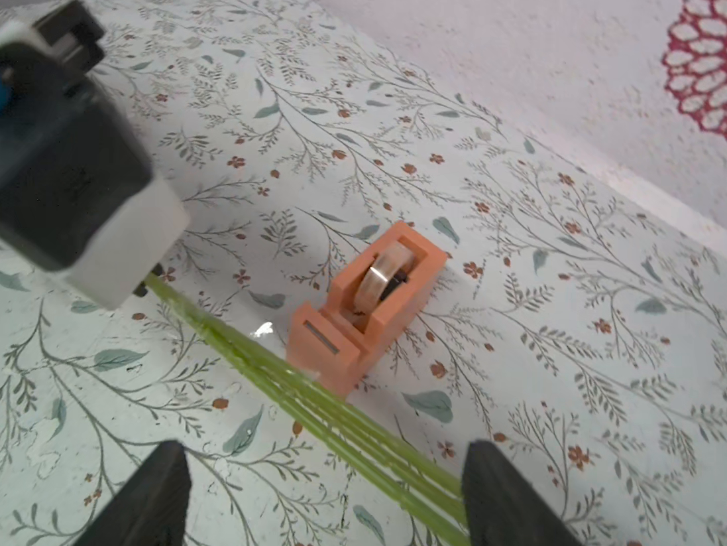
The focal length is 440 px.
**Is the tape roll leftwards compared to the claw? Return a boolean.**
false

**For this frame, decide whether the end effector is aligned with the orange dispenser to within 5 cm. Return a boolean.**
false

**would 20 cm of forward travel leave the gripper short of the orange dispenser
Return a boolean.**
false

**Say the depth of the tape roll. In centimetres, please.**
28.2 cm

